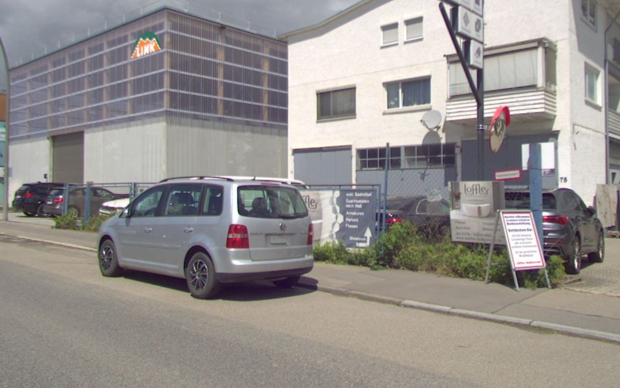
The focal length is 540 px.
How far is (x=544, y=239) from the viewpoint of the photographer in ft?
26.6

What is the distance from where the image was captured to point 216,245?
718 cm

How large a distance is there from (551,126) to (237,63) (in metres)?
27.7

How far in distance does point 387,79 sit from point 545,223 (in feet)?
55.1

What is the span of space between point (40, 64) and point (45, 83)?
24.9 feet

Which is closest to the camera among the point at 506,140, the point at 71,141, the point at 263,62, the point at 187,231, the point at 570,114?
the point at 187,231

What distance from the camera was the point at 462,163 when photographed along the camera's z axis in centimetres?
2161

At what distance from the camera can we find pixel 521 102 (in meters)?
18.7

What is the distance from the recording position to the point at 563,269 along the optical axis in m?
7.95

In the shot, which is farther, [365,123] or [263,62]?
[263,62]

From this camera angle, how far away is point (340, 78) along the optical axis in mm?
25816

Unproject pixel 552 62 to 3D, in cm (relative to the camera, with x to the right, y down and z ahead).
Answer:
(861, -450, 1872)

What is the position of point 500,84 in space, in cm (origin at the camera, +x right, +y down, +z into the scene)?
(686, -383, 1914)

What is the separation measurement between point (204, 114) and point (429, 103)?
17.7 metres

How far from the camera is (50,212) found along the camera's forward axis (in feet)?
81.8

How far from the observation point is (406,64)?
23.3m

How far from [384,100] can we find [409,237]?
595 inches

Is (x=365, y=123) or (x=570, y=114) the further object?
(x=365, y=123)

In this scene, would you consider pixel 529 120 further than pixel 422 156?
No

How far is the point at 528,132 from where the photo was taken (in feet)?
65.1

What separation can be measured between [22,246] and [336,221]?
31.2 ft

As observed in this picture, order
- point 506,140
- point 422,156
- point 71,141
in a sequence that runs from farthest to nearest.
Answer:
point 71,141, point 422,156, point 506,140

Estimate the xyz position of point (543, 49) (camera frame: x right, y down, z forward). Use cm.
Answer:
(813, -488, 1837)
